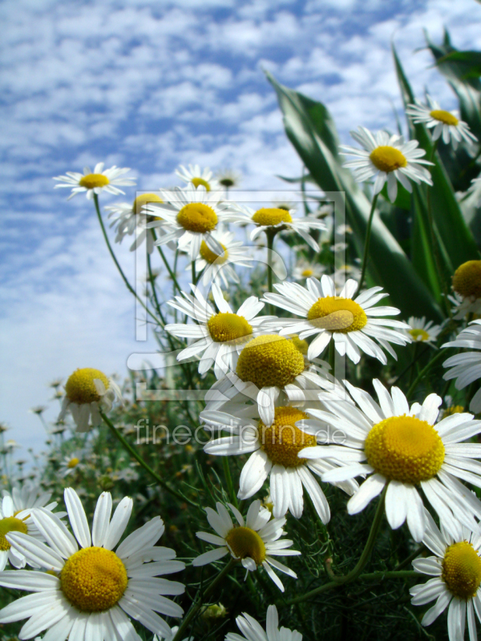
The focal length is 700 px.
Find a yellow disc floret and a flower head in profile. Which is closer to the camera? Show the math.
Yellow disc floret: at (405, 449), depth ≈ 13.2 cm
Flower head in profile: at (338, 317), depth ≈ 16.5 cm
Compare the depths: 13.2 < 16.5
Answer: yellow disc floret
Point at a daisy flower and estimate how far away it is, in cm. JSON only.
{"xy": [272, 457], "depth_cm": 14.2}
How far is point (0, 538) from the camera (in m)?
0.164
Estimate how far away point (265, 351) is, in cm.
15.2
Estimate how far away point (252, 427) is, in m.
0.145
